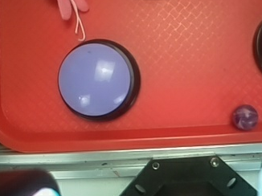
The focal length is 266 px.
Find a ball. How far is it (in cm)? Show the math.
Position in the image: (243, 117)
Edge pixels: (232, 117), (258, 117)
Apparent span = 258 - 232 = 26 px
True span ≈ 2.7 cm
Depth = focal length * true span / apparent span = 266 * 2.7 / 26 = 27.6 cm
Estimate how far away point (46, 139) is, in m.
0.28
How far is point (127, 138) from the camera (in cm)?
27.8
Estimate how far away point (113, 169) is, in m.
0.28
